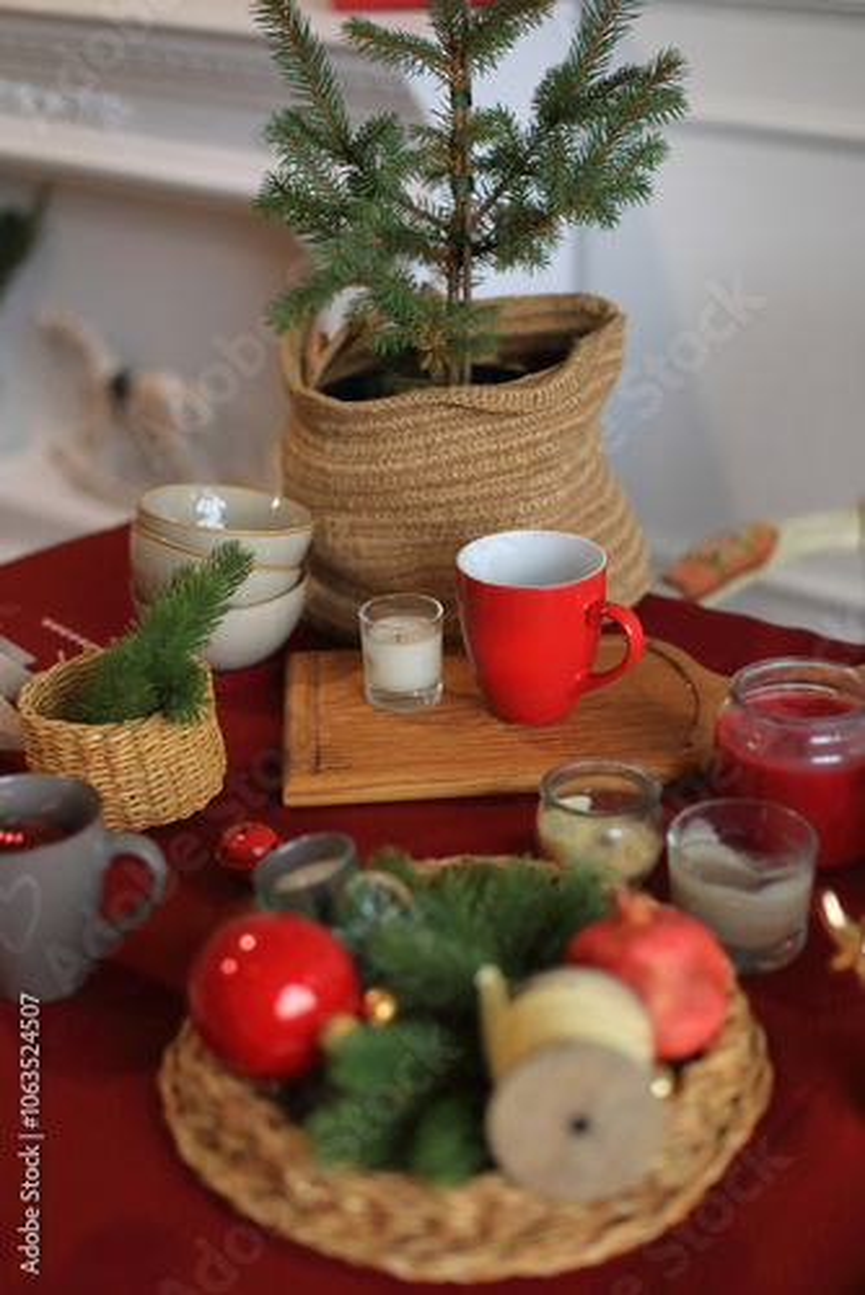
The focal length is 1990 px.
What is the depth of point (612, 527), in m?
1.473
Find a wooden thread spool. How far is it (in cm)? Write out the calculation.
Position in the image: (571, 1083)
Edges: (547, 972), (591, 1197)
Span in pixels = √((591 - 547)² + (1197 - 972)²) = 229 px
Actual span ≈ 9.9 cm
Distance = focal length · actual span / span in pixels = 1990 · 9.9 / 229 = 86.0 cm
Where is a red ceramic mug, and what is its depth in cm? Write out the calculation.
Position in the image: (537, 622)
Edges: (516, 532), (560, 718)
Span in pixels = √((560 - 516)² + (718 - 532)²) = 191 px
Actual span ≈ 12.3 cm
Distance = focal length · actual span / span in pixels = 1990 · 12.3 / 191 = 128.2 cm
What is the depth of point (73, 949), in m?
1.065
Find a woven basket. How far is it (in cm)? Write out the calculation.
Position in the image: (475, 1205)
Edges: (200, 1174), (734, 1153)
Span in pixels = √((734 - 200)² + (1174 - 1153)²) = 534 px
Actual span ≈ 24.0 cm
Distance = focal length · actual span / span in pixels = 1990 · 24.0 / 534 = 89.4 cm
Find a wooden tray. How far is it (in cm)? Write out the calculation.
Position in the image: (485, 742)
Edges: (288, 747), (718, 705)
Span in pixels = √((718 - 288)² + (747 - 705)²) = 432 px
Actual span ≈ 28.0 cm
Distance = focal length · actual span / span in pixels = 1990 · 28.0 / 432 = 129.0 cm
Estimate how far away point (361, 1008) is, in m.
0.948
